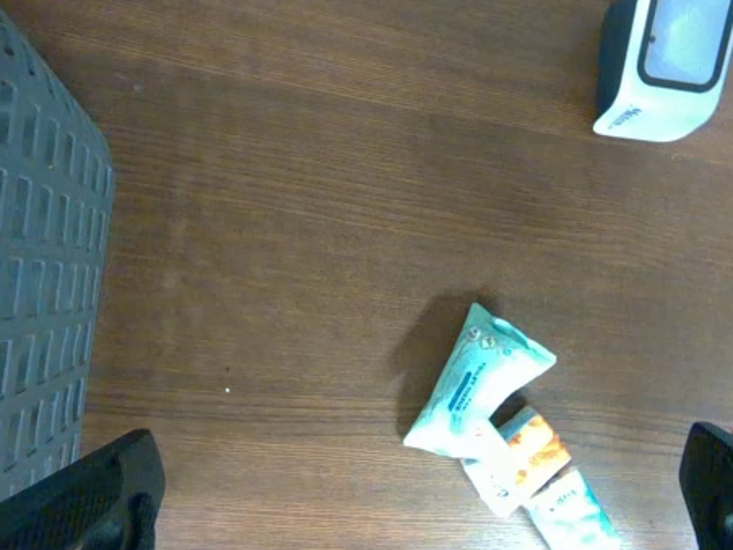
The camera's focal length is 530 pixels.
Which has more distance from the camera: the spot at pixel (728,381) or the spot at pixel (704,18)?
the spot at pixel (728,381)
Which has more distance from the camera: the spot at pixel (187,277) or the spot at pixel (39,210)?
the spot at pixel (187,277)
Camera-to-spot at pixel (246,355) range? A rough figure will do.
43 cm
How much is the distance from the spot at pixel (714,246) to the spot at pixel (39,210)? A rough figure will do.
52 cm
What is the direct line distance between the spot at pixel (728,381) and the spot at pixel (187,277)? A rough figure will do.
48 cm
